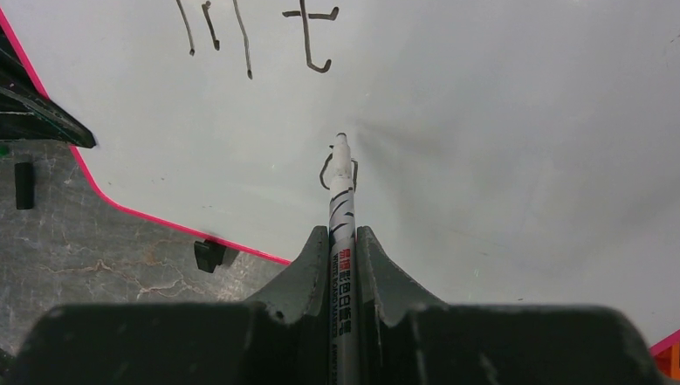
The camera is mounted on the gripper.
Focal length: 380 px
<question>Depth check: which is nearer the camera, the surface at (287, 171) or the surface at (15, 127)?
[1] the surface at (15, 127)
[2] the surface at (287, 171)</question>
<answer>2</answer>
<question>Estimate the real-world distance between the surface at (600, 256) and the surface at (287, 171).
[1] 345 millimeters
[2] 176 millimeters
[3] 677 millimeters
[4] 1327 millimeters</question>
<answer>2</answer>
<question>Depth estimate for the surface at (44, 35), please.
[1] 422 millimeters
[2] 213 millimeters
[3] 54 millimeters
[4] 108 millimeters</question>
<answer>2</answer>
